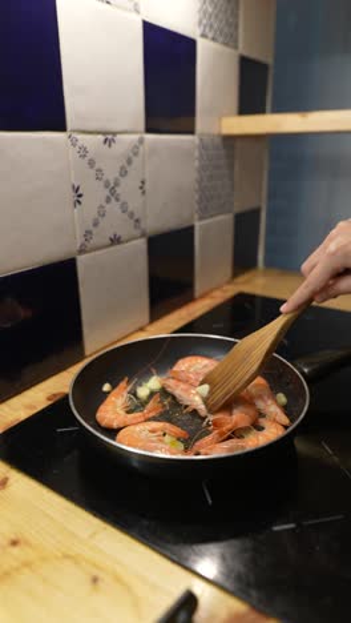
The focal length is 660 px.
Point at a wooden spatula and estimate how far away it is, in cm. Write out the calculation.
Location: (246, 361)
Endpoints: (206, 405), (309, 302)
Span in the image = sqrt((309 - 206)**2 + (405 - 302)**2) = 146 px
Physical span ~ 15.1 cm
Distance from the camera = focal length * physical span / span in the image = 660 * 15.1 / 146 = 68.3 cm
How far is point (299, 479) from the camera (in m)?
0.62
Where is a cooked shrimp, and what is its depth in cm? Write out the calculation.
Location: (249, 439)
Endpoints: (201, 453), (282, 426)
Span in the image = sqrt((282 - 201)**2 + (453 - 426)**2) = 85 px
Physical span ~ 8.2 cm
Distance from the camera = focal length * physical span / span in the image = 660 * 8.2 / 85 = 63.7 cm
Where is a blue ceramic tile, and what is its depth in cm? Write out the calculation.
Location: (169, 80)
Endpoints: (165, 28), (173, 132)
Span in the image = sqrt((173 - 165)**2 + (132 - 28)**2) = 104 px
Physical span ~ 14.1 cm
Distance from the camera = focal length * physical span / span in the image = 660 * 14.1 / 104 = 89.5 cm
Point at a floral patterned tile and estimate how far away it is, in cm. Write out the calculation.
Location: (107, 188)
Endpoints: (107, 135), (108, 245)
Span in the image = sqrt((108 - 107)**2 + (245 - 135)**2) = 110 px
Physical span ~ 13.7 cm
Distance from the camera = focal length * physical span / span in the image = 660 * 13.7 / 110 = 82.2 cm
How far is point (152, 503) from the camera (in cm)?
59.1
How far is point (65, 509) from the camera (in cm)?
58.5
